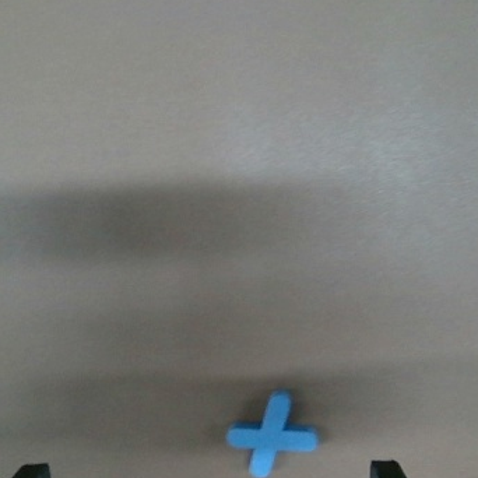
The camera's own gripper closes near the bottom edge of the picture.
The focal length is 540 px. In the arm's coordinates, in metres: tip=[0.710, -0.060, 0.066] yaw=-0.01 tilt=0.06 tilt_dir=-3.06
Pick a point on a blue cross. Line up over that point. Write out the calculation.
Blue cross: at (273, 435)
Going straight down, the gripper lands at: (229, 396)
Gap right in the image ≈ 0.018 m
Gap up in the image ≈ -0.015 m
Image right, in the arm's axes = (cos(yaw), sin(yaw)) = (cos(-0.01), sin(-0.01)) = (1.000, -0.010)
Image up, in the arm's axes = (-sin(yaw), cos(yaw)) = (0.010, 1.000)
Move = gap right * image right + gap up * image up = 0.018 * (1.000, -0.010) + (-0.015) * (0.010, 1.000) = (0.018, -0.015) m
Goal = tip + move = (0.710, -0.060) + (0.018, -0.015) = (0.728, -0.075) m
Length of the move = sqrt(0.018^2 + (-0.015)^2) = 0.023 m
Already lined up (within 0.02 m)? 0.023 >= 0.02, so no
